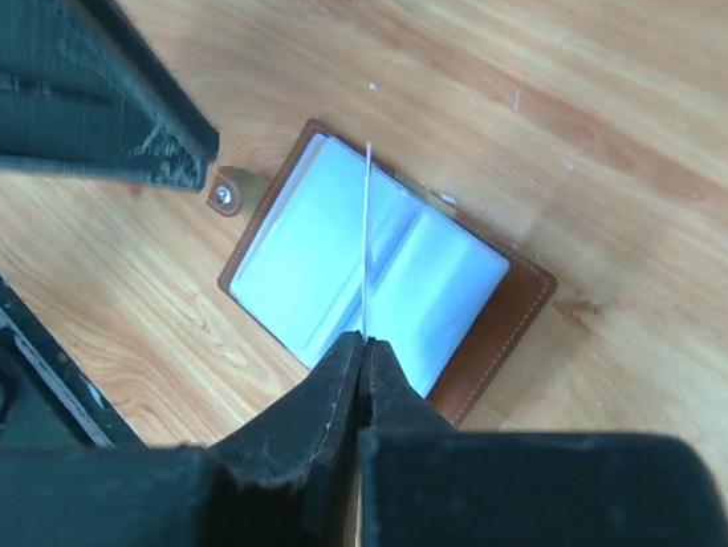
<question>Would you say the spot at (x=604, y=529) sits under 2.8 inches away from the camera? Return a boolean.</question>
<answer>true</answer>
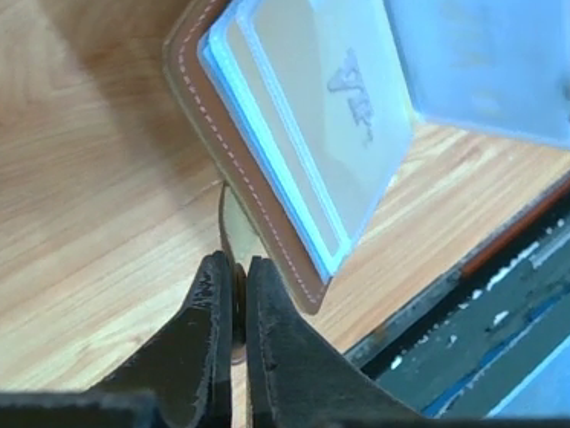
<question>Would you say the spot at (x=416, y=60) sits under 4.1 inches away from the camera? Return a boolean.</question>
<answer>false</answer>
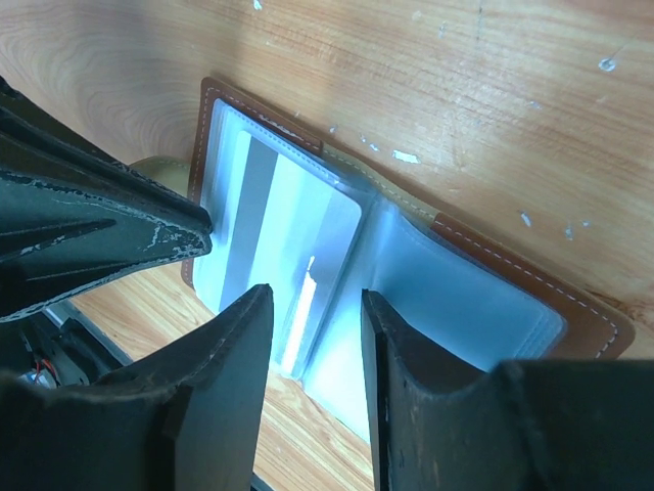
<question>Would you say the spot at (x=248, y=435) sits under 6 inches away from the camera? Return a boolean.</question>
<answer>true</answer>
